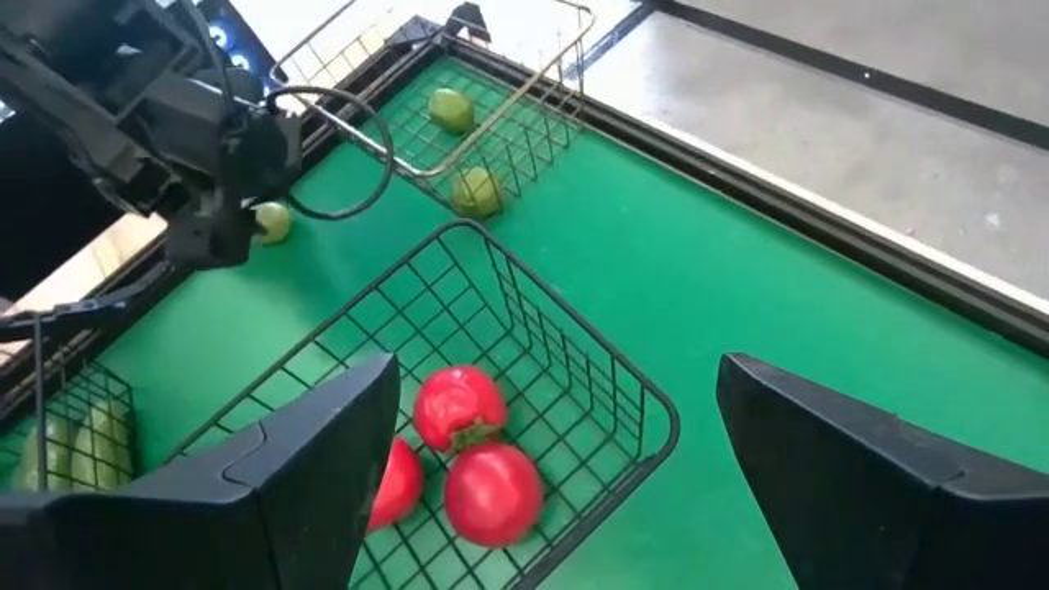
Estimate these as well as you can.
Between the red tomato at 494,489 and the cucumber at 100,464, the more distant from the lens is the cucumber.
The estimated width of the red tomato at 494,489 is 2.6 inches.
